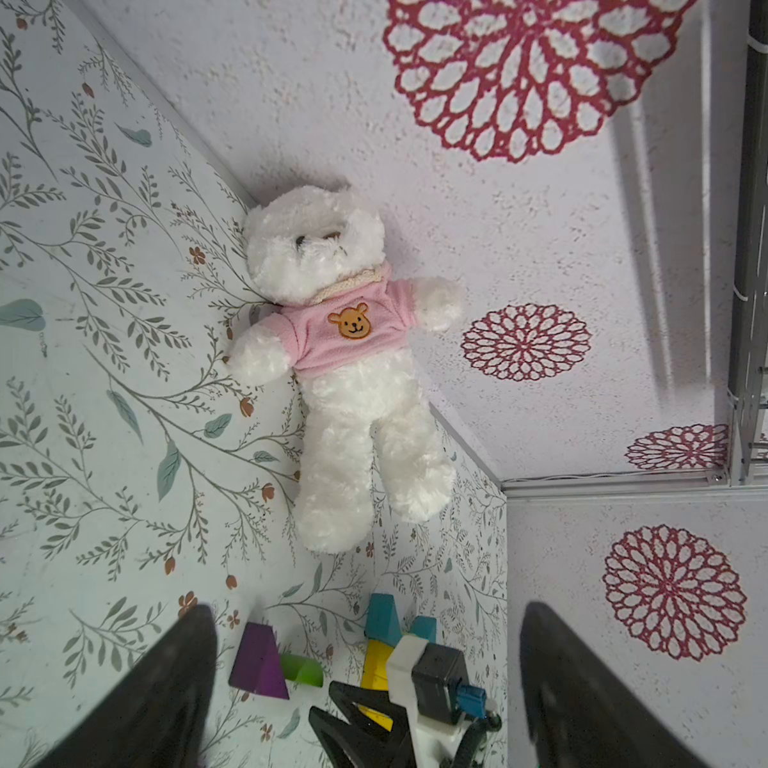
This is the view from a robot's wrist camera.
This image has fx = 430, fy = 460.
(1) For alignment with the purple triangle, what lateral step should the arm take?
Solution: 0.8 in left
